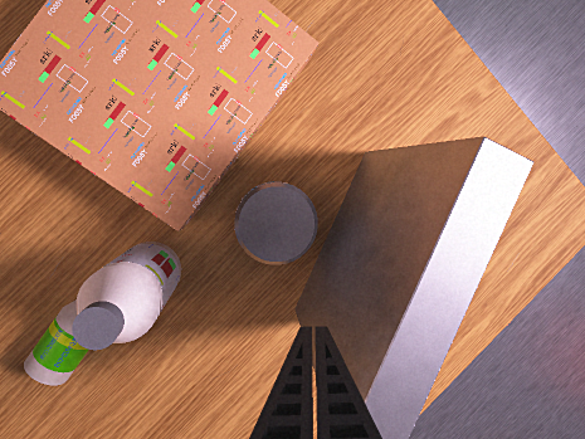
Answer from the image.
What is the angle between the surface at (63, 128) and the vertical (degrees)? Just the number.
90

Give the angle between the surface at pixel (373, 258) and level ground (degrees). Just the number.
90

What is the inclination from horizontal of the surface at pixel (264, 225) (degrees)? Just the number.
0

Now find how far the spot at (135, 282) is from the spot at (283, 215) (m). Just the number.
0.157

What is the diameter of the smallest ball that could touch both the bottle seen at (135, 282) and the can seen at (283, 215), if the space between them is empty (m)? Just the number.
0.067

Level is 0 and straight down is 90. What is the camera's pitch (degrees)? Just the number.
81

